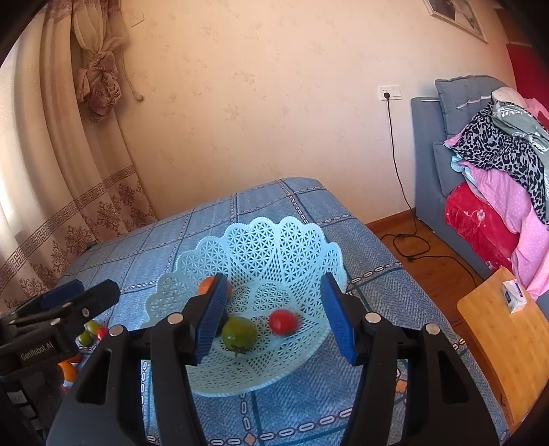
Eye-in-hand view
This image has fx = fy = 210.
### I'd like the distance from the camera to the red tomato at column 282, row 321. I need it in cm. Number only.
17.2

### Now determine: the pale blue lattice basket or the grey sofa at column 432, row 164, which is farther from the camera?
grey sofa

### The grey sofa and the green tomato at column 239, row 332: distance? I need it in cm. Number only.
140.5

